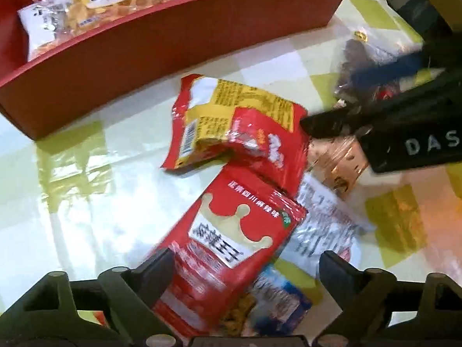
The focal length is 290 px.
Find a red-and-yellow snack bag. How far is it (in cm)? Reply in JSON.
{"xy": [238, 123], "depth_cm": 17.1}
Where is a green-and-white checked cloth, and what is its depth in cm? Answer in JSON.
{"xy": [34, 197], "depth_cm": 16.2}
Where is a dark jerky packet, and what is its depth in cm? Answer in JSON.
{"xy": [359, 56], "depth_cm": 23.9}
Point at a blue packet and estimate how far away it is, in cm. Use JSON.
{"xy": [277, 303], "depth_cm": 17.0}
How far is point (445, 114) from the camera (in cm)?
7.7
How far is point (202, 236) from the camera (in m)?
0.159
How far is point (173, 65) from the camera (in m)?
0.195
